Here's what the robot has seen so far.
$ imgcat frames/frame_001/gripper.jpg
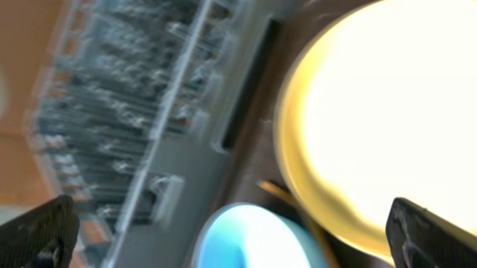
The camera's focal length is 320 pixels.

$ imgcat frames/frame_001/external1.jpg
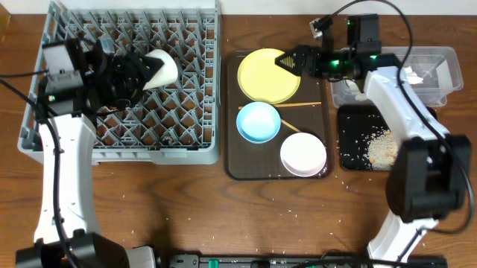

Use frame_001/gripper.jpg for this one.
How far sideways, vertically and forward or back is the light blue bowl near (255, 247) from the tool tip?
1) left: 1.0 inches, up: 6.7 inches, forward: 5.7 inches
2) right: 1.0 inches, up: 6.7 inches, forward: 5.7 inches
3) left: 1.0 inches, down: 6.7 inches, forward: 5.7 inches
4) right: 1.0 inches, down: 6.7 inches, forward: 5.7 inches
4)
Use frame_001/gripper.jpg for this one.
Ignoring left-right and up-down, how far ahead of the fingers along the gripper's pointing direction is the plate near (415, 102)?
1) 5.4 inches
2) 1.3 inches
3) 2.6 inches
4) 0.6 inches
1)
